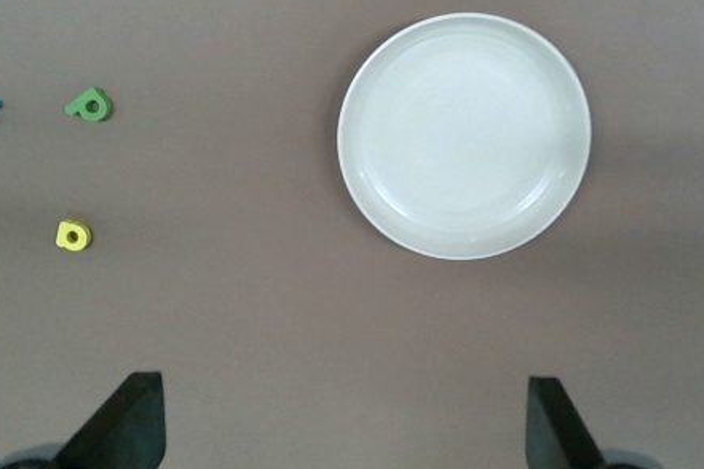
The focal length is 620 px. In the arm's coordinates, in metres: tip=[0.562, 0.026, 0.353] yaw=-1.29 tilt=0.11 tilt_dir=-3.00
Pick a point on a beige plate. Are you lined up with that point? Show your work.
Beige plate: pixel (466, 136)
Where the gripper would land: (380, 144)
Error right in the picture ≈ 0.071 m
Error up in the picture ≈ 0.004 m
Picture right, in the arm's axes = (cos(yaw), sin(yaw)) = (cos(-1.29), sin(-1.29)) = (0.277, -0.961)
Picture up, in the arm's axes = (-sin(yaw), cos(yaw)) = (0.961, 0.277)
Move = error right × picture right + error up × picture up = 0.071 × (0.277, -0.961) + 0.004 × (0.961, 0.277) = (0.024, -0.067) m
Target = tip + move = (0.562, 0.026) + (0.024, -0.067) = (0.586, -0.041) m
Distance to move = √(0.024² + (-0.067)²) = 0.071 m
Lined up (within 0.02 m)? 0.071 ≥ 0.02, so no
